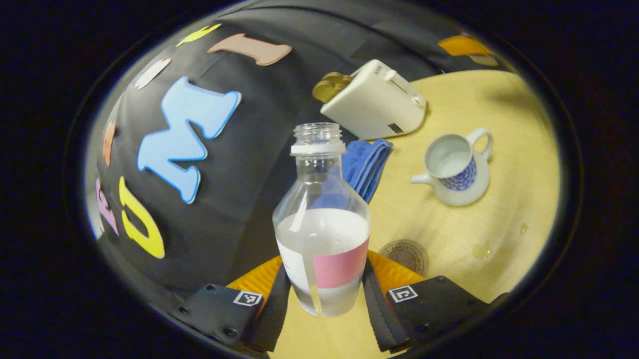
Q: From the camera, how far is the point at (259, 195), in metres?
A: about 0.430 m
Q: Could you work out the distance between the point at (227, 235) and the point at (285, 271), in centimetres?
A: about 45.4 cm
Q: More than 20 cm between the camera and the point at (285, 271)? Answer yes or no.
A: no
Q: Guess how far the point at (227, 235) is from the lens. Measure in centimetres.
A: about 43.7 cm
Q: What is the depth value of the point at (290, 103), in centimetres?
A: about 38.7 cm
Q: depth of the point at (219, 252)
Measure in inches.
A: about 17.6 in
